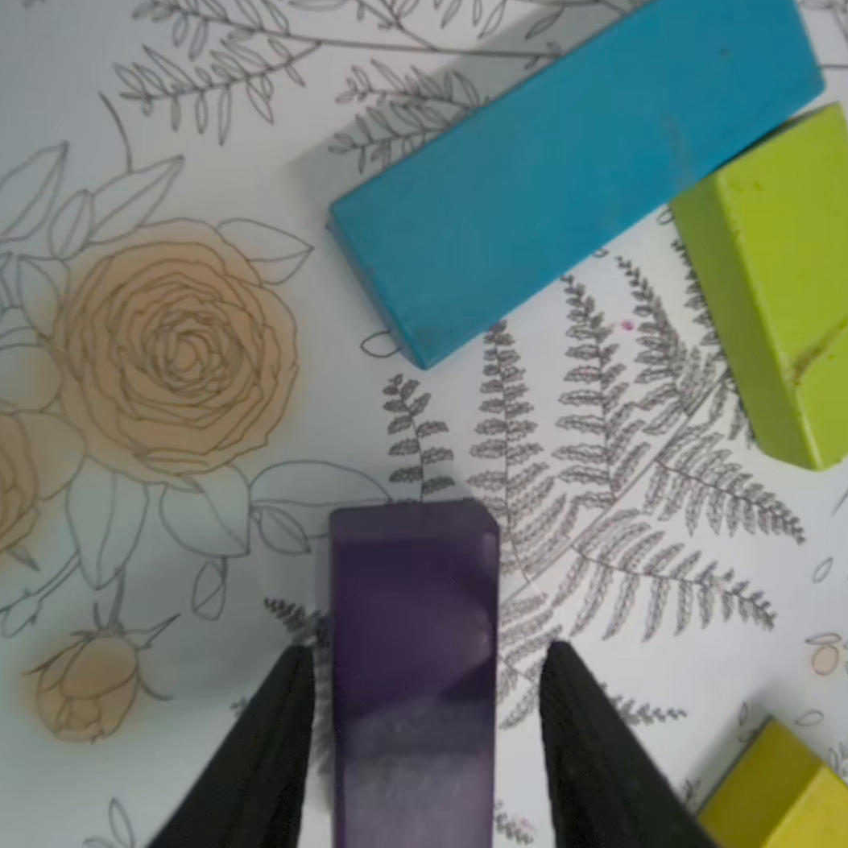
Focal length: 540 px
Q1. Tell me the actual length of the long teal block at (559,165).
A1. A ruler laid along the long teal block at (559,165) would read about 0.089 meters.

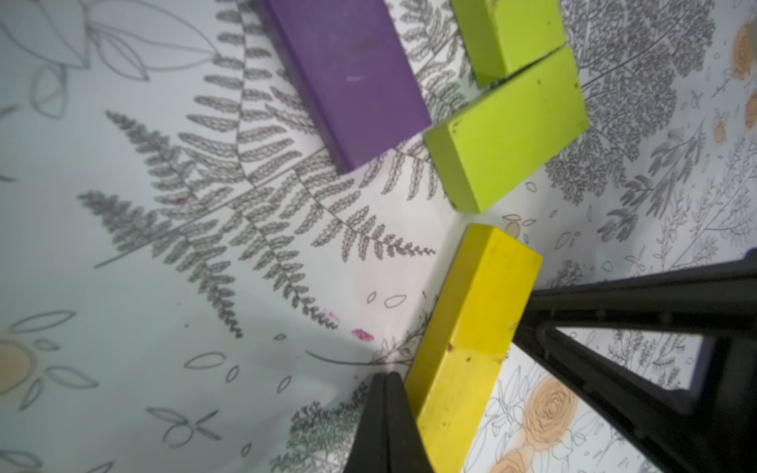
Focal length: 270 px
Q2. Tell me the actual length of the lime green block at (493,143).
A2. A ruler laid along the lime green block at (493,143) would read about 0.061 meters.

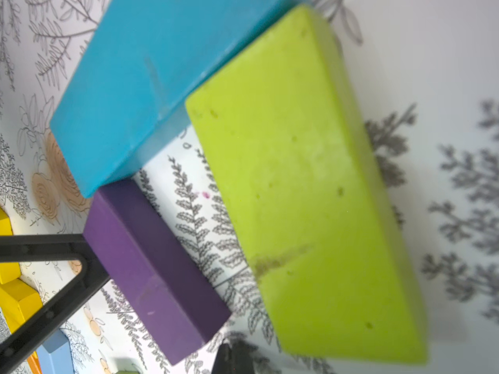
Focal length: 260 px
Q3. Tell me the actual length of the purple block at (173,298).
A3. A ruler laid along the purple block at (173,298) would read about 0.060 meters.

